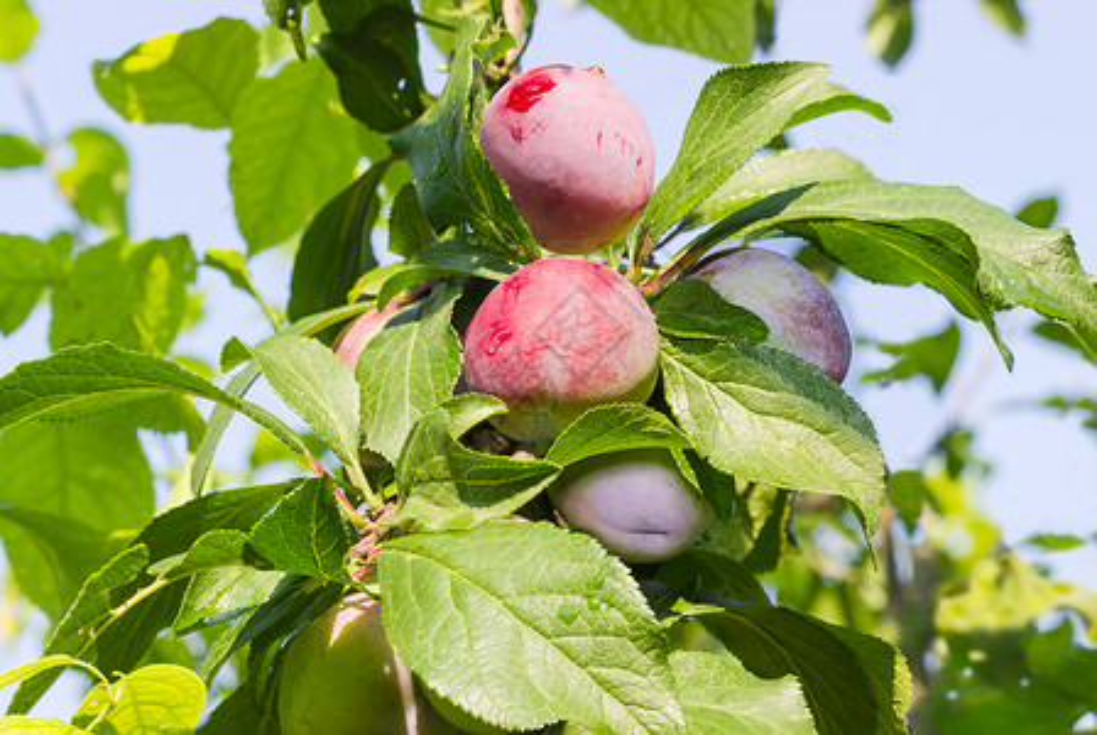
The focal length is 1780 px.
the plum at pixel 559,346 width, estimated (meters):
0.042
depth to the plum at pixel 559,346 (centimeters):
37.4
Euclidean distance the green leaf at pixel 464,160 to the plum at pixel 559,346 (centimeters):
5.6
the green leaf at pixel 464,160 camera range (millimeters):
404
